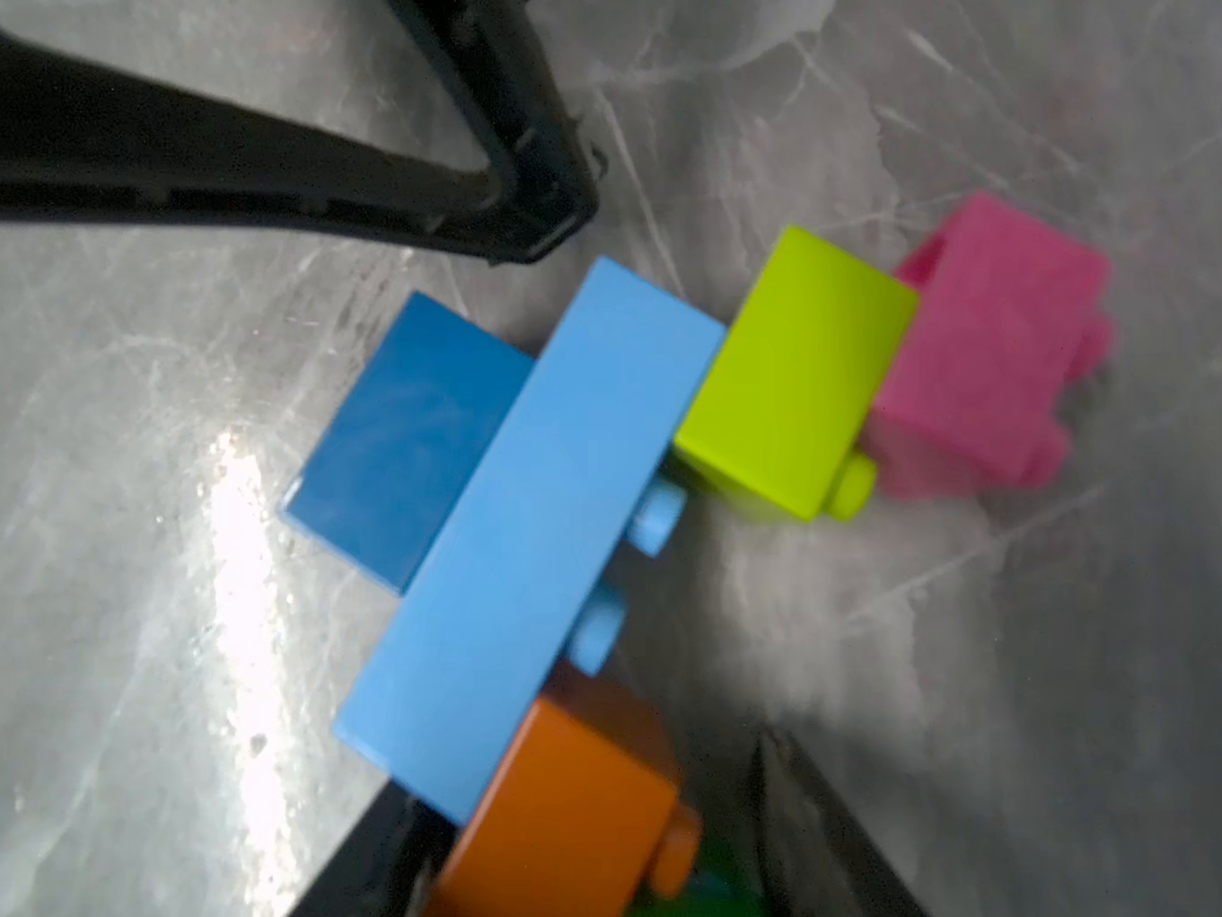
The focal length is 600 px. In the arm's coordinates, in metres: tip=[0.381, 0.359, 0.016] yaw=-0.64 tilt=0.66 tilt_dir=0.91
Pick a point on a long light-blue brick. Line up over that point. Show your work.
Long light-blue brick: at (529, 539)
Going straight down, the gripper lands at: (591, 762)
Offset right in the picture ≈ -0.008 m
Offset up in the picture ≈ 0.033 m
Picture right, in the arm's axes = (cos(yaw), sin(yaw)) = (cos(-0.64), sin(-0.64)) = (0.802, -0.597)
Picture up, in the arm's axes = (-sin(yaw), cos(yaw)) = (0.597, 0.802)
Move = offset right × picture right + offset up × picture up = -0.008 × (0.802, -0.597) + 0.033 × (0.597, 0.802) = (0.013, 0.031) m
New position = tip + move = (0.381, 0.359) + (0.013, 0.031) = (0.394, 0.390) m
Distance to move = √(0.013² + 0.031²) = 0.034 m
Already lined up (within 0.02 m)? 0.034 ≥ 0.02, so no
